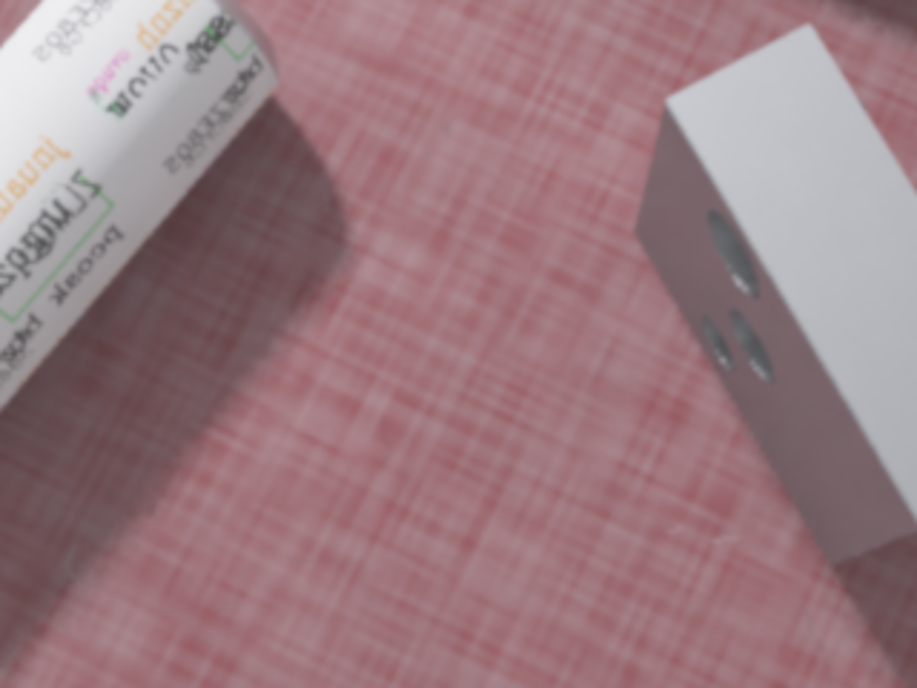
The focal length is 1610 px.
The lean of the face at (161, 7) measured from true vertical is 78°.
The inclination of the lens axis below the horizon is 77°.
